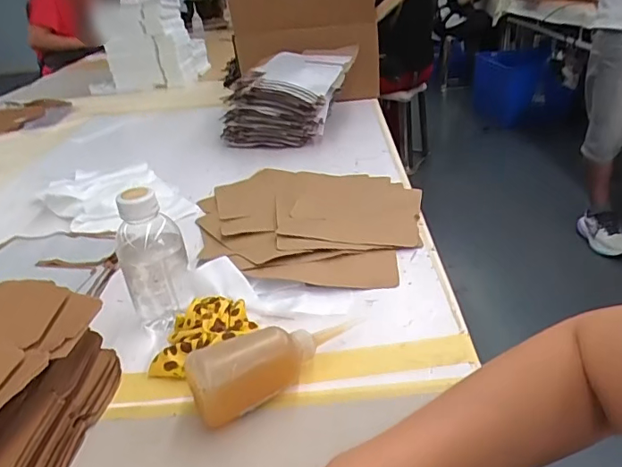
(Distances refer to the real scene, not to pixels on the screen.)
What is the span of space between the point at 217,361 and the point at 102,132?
0.958 metres

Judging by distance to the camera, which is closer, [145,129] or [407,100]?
[145,129]

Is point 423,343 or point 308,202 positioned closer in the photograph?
point 423,343

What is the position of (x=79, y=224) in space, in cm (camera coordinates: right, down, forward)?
(-38.1, -1.5, 83.2)

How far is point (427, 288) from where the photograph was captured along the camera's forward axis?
58.0 cm

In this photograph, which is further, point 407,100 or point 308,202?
point 407,100

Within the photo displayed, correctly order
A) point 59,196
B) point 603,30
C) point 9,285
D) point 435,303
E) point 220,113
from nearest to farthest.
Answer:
point 9,285
point 435,303
point 59,196
point 220,113
point 603,30

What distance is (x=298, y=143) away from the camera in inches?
42.72

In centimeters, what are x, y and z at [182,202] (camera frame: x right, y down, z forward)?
(-22.4, -5.4, 88.3)

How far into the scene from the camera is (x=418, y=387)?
45.2 cm

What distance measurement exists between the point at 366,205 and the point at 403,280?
0.175 metres

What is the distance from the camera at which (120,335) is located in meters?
0.573

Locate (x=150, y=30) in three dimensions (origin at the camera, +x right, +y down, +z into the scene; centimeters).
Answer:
(-52.6, -66.3, 165.5)

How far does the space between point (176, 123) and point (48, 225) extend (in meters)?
0.399

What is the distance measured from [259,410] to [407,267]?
265 millimetres

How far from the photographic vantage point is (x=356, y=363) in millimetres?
484

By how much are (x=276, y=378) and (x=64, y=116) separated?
4.726 feet

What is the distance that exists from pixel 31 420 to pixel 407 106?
103.65 inches

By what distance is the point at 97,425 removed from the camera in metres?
0.459

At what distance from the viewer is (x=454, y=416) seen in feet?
1.063

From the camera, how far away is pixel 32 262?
70.6 centimetres

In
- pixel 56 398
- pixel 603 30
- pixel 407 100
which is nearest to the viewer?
pixel 56 398

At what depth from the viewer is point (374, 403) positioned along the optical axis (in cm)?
44.6
